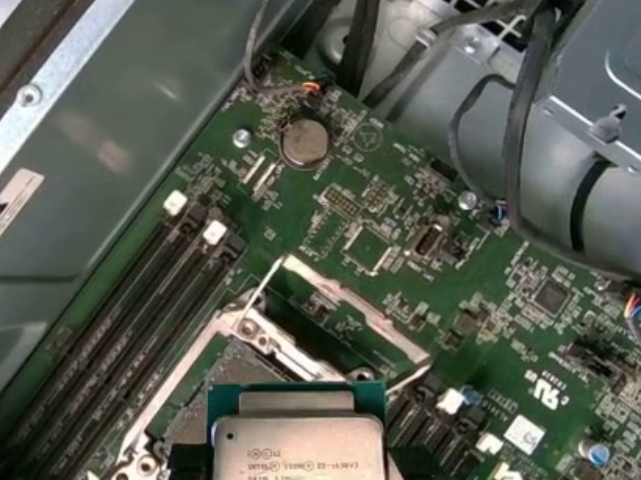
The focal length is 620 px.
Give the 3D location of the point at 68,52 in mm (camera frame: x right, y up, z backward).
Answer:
(-51, 38, -118)

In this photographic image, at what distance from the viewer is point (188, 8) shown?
0.17 meters

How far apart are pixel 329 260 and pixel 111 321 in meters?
0.10

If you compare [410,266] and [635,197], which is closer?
[410,266]

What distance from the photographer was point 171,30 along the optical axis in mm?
175

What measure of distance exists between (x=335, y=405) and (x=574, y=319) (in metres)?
0.15

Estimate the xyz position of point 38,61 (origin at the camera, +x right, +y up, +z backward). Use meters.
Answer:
(-0.057, 0.036, -0.117)

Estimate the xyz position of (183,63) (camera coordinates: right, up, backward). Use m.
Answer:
(-0.046, 0.059, -0.202)

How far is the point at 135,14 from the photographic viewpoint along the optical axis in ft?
0.48

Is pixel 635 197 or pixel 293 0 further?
pixel 635 197

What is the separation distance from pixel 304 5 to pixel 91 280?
158 mm

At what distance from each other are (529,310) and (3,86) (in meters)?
0.23

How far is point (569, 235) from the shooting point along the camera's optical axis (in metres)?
0.28

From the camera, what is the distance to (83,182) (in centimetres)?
19.2

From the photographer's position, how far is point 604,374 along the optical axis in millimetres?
263

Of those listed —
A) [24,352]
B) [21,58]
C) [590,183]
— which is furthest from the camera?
[590,183]

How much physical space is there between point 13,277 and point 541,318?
209mm

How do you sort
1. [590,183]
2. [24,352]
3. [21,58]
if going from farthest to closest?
1. [590,183]
2. [24,352]
3. [21,58]

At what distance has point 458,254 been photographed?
0.863ft

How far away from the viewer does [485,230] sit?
0.27m

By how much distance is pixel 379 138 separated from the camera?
27.3cm

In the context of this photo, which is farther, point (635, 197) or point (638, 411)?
point (635, 197)

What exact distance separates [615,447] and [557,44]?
16.8 centimetres
